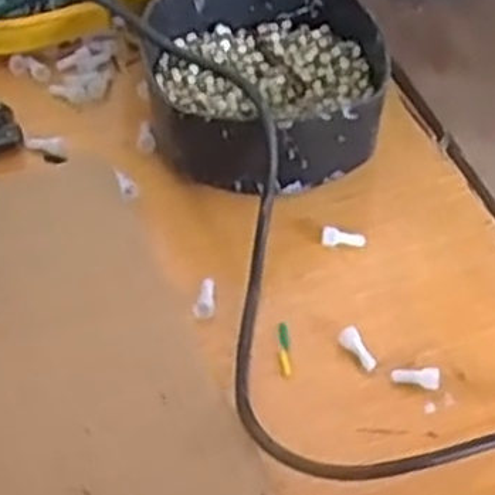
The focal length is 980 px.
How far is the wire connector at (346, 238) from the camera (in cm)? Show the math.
Edge pixels: (321, 235), (366, 243)
Physical size ≈ 2.2 cm
Size in the image = √((366 − 321)² + (243 − 235)²) = 46 px
Distance = focal length × physical size ÷ size in the image = 980 × 2.2 ÷ 46 = 46.9 cm
